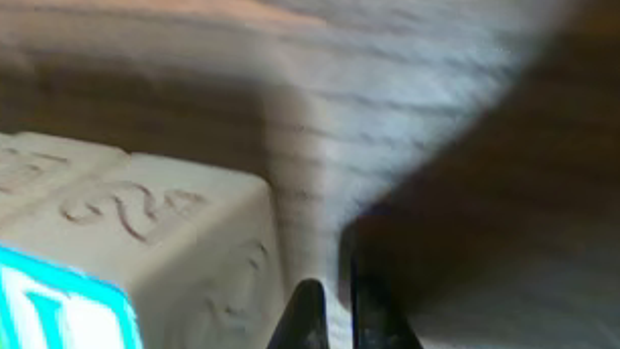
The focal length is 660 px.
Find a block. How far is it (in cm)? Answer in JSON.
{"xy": [134, 272], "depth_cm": 8.2}
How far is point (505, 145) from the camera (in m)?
0.079
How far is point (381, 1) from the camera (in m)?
0.081
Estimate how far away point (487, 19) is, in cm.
7.5
